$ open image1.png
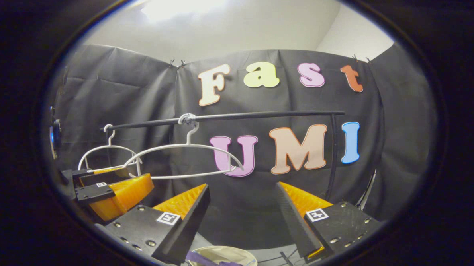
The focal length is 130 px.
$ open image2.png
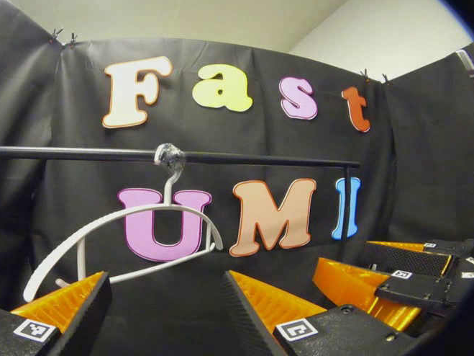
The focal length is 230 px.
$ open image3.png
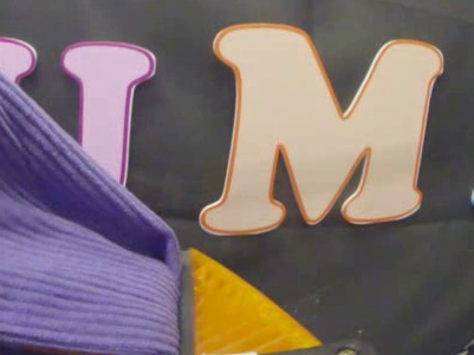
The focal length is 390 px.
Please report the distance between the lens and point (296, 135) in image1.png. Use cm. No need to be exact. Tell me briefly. Around 67 cm.
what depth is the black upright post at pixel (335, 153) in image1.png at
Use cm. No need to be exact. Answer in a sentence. The depth is 33 cm.
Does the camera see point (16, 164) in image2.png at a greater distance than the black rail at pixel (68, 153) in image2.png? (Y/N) Y
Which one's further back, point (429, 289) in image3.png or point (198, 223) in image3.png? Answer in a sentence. The more distant is point (429, 289) in image3.png.
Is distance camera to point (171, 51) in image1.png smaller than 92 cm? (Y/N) N
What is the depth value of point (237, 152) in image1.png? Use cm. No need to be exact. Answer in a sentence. The camera is 77 cm from point (237, 152) in image1.png.
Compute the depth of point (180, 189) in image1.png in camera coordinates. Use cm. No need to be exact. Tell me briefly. 78 cm.
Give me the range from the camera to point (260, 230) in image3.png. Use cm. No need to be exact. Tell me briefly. About 50 cm.
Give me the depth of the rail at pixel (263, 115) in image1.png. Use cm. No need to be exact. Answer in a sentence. I'd estimate 34 cm.
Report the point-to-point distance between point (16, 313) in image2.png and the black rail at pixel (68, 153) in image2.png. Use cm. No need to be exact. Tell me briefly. 22 cm
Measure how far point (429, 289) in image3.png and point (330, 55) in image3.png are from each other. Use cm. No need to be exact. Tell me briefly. Just about 49 cm.
